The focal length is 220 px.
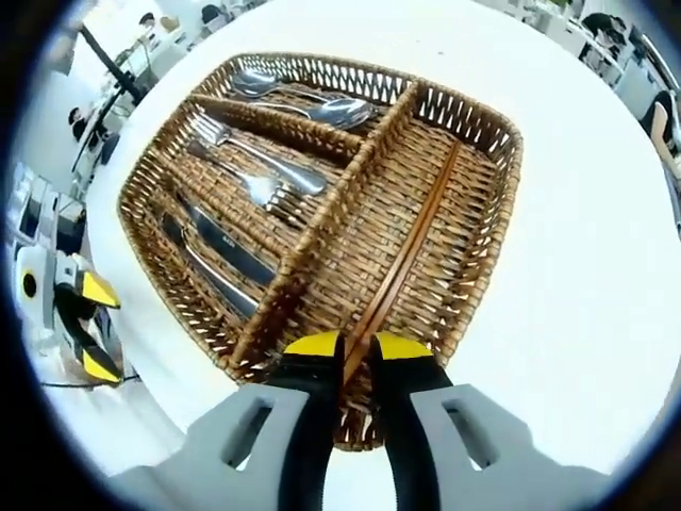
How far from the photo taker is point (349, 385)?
5.24 inches

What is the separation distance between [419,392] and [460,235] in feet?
0.393

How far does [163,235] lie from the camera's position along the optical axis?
182 millimetres

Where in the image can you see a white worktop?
(575,320)

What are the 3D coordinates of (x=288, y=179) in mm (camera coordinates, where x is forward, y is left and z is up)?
(179, 54, 49)

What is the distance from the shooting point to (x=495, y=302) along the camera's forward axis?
0.143 metres

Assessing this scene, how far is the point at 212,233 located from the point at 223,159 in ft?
0.266

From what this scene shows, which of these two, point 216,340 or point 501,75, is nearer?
point 216,340

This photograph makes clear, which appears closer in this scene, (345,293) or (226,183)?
(345,293)

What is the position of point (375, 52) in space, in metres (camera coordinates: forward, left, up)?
(0.237, -0.030, 0.259)

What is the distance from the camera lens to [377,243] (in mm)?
157

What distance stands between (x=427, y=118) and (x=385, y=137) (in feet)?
0.204

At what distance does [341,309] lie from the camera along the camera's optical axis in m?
0.150

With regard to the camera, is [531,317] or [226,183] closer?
[531,317]

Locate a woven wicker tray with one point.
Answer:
(484, 245)

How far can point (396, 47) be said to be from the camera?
0.240 m

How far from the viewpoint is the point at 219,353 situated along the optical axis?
106 millimetres

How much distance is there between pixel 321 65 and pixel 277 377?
24.7 centimetres

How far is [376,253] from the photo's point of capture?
0.157m
